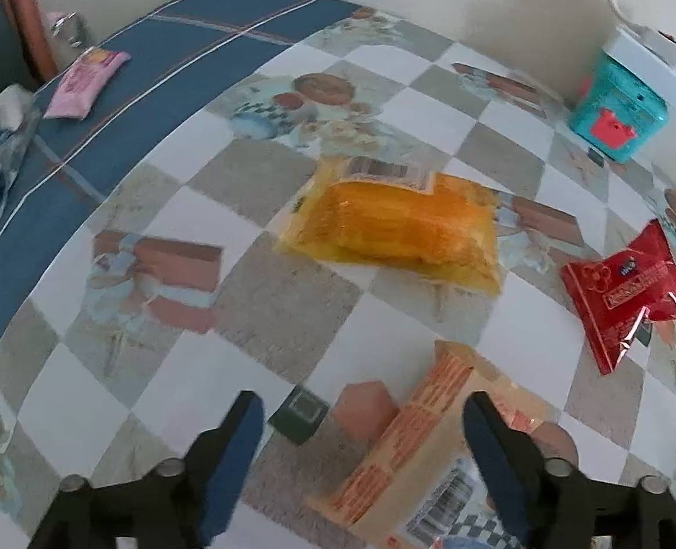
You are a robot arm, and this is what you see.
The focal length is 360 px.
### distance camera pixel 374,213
Approx. 16.0 cm.

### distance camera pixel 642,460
Approx. 14.4 cm.

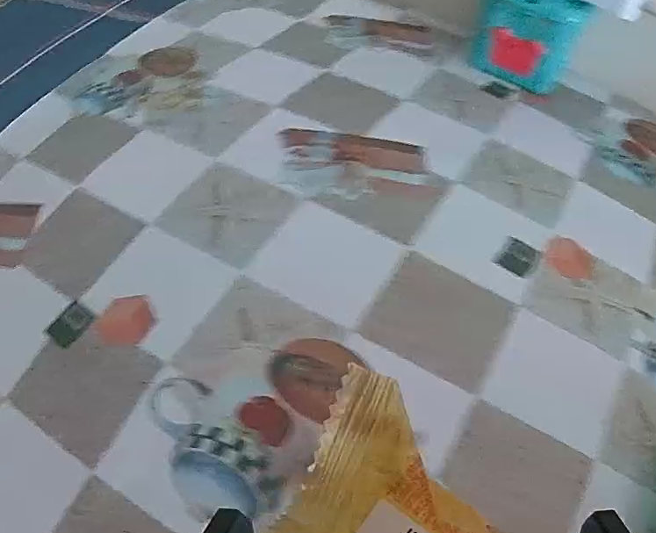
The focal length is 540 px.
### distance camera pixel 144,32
Approx. 42.6 cm.

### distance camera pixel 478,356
Approx. 25.0 cm.

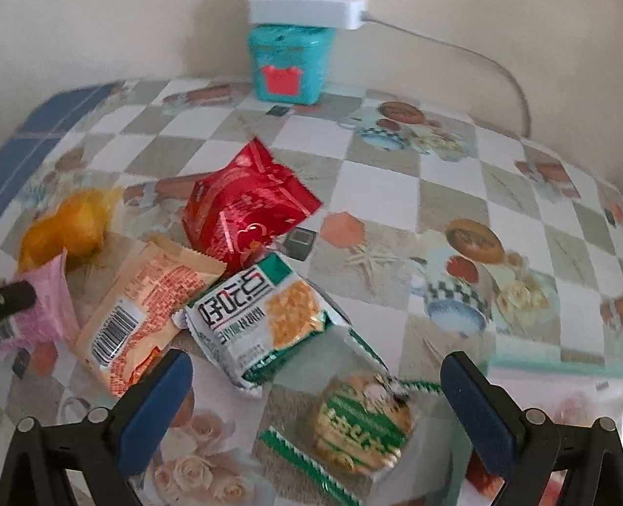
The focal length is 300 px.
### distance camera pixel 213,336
Approx. 13.8 cm.

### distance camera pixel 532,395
Approx. 13.6 cm.

